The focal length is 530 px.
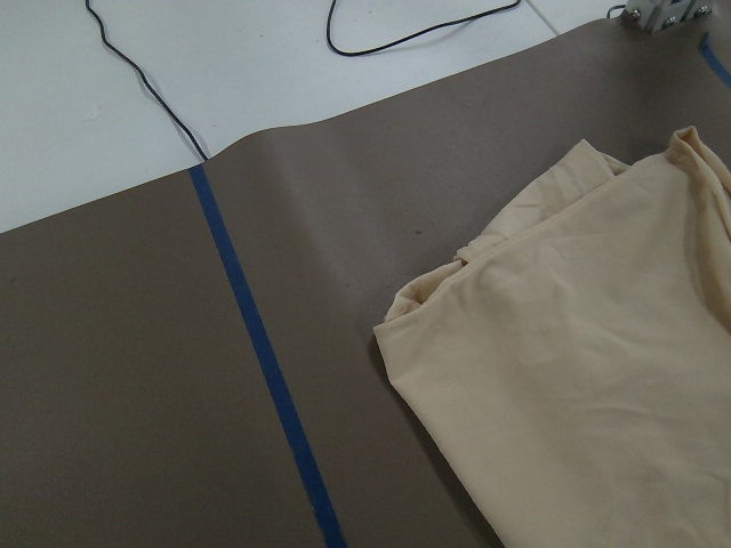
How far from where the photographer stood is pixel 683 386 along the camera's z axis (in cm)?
30.0

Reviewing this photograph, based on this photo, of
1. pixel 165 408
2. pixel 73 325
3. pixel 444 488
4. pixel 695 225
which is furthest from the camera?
pixel 695 225

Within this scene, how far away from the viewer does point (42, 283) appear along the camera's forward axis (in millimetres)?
338

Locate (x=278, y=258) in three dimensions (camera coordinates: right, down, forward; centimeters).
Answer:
(-5.7, -1.2, 34.3)

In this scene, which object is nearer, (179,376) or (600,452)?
(600,452)

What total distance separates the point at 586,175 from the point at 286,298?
21.8 centimetres

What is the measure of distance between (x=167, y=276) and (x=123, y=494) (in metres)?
0.13

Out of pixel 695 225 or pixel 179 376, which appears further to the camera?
pixel 695 225

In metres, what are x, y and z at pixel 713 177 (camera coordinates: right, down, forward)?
(0.221, -0.064, 0.337)

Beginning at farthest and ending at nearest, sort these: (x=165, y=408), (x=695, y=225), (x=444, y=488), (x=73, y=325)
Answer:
(x=695, y=225), (x=73, y=325), (x=165, y=408), (x=444, y=488)

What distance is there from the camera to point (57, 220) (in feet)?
1.18

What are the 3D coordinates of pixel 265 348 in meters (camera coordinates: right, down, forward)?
(-0.060, 0.043, 0.316)

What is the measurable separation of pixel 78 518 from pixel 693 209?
412 mm

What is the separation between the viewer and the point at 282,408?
30.0cm

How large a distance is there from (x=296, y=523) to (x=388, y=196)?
209 mm

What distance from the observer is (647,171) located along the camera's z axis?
350 mm

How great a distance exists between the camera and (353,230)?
13.84 inches

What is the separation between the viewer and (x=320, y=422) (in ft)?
0.97

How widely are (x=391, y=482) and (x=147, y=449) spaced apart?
0.441ft

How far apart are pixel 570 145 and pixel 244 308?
25.3 cm

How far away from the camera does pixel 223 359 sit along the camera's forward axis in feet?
1.03

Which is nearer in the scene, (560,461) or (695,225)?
(560,461)

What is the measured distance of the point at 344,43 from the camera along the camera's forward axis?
1.903 ft
